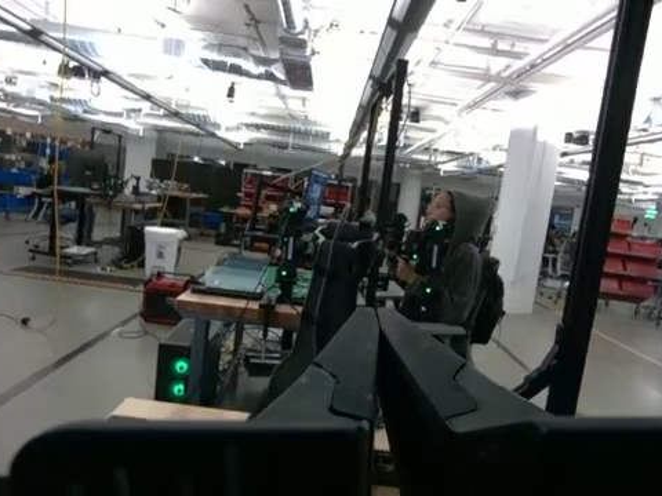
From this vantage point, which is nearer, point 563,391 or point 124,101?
point 563,391

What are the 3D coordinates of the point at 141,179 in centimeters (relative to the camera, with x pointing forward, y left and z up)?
(549.9, 232.6, 83.7)

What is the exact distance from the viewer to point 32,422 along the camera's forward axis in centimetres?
226.9

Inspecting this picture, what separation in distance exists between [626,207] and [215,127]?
5.23m

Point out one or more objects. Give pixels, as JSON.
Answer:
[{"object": "hood", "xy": [473, 215]}]

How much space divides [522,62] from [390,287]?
3254mm

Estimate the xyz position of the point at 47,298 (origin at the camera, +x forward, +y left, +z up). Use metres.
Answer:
(4.105, 2.608, -0.464)

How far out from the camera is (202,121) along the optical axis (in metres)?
5.38

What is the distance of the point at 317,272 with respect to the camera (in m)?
0.55

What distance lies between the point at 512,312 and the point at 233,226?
11.566 ft

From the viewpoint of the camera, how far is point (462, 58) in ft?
14.99

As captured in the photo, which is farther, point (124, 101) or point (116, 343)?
point (124, 101)

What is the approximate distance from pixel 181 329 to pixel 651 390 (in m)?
3.67

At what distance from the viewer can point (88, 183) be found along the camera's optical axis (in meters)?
5.38

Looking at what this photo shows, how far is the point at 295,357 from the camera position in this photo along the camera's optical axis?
1.614 feet

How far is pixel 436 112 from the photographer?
5309 mm

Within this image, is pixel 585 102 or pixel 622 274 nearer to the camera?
pixel 585 102

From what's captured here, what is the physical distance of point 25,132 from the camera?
5356mm
